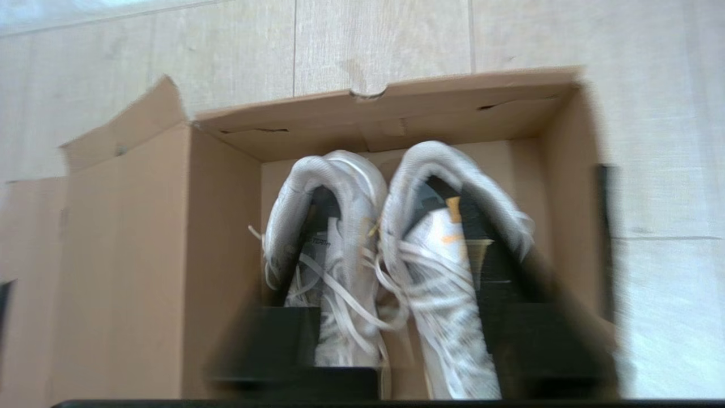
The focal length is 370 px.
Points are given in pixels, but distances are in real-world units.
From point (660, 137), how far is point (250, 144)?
0.414 metres

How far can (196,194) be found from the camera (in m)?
0.322

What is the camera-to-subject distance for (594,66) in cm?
38.5

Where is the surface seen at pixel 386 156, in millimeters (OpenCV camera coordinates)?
(20, -46, 346)

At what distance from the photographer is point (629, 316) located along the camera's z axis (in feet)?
1.137

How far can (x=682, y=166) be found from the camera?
35.5 centimetres

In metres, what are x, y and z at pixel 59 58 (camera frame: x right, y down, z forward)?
(-0.451, -0.217, 0.533)

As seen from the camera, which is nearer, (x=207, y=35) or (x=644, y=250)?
(x=644, y=250)

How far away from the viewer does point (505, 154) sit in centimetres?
37.0

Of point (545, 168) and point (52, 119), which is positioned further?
point (52, 119)

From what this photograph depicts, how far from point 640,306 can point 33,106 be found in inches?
31.93

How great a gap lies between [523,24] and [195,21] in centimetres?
42.4

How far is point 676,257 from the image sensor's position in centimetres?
34.6

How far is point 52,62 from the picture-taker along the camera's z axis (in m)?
0.534

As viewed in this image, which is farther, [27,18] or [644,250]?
[27,18]

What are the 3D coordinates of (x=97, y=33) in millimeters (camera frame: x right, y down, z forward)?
(-391, -251, 526)

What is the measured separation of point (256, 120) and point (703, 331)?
0.452m

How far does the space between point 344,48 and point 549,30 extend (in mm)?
233

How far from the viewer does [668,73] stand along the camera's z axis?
0.368 m

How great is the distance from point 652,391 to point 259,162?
447mm

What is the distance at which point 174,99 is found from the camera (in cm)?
33.7
